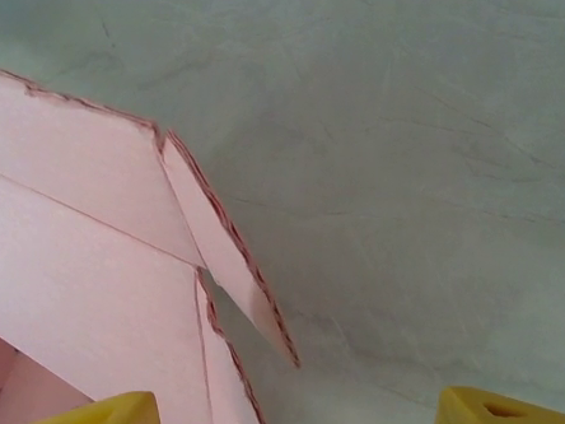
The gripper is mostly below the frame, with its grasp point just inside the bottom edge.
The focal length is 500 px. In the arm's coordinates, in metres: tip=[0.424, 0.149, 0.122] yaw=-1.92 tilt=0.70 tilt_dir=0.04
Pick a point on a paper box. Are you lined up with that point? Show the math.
Paper box: at (46, 212)
Spot straight below the gripper: (380, 368)
Error right in the picture ≈ -0.068 m
Error up in the picture ≈ 0.046 m
Picture right, in the arm's axes = (cos(yaw), sin(yaw)) = (cos(-1.92), sin(-1.92)) = (-0.342, -0.940)
Picture up, in the arm's axes = (-sin(yaw), cos(yaw)) = (0.940, -0.342)
Move = error right × picture right + error up × picture up = -0.068 × (-0.342, -0.940) + 0.046 × (0.940, -0.342) = (0.066, 0.048) m
Goal = tip + move = (0.424, 0.149) + (0.066, 0.048) = (0.490, 0.197) m
Length of the move = √(0.066² + 0.048²) = 0.082 m
Lined up (within 0.02 m)? 0.082 ≥ 0.02, so no
